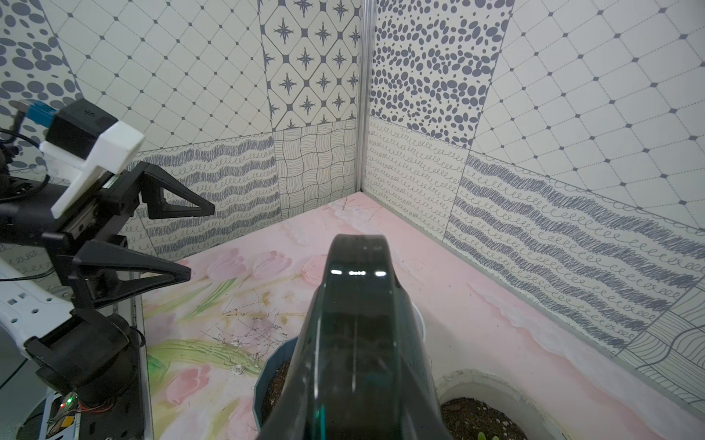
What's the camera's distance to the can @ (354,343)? 6.5 cm.
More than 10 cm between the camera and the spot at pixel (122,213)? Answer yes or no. Yes.
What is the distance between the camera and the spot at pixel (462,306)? 56.4 cm.
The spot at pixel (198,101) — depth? 56.7 cm.
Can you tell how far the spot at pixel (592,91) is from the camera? 41.9 cm.
